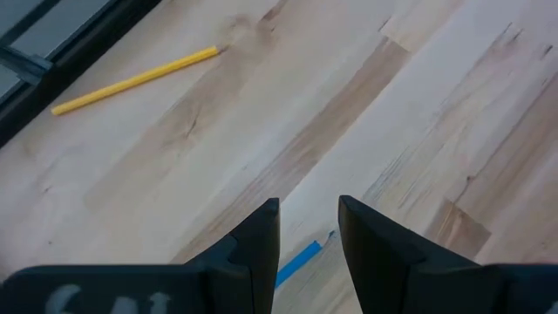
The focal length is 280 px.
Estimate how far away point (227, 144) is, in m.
0.239
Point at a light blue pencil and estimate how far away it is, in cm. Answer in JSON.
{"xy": [296, 263], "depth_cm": 21.0}
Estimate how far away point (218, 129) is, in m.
0.243
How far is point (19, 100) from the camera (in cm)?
24.6
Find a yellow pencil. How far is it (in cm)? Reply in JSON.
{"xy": [135, 80], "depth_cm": 25.5}
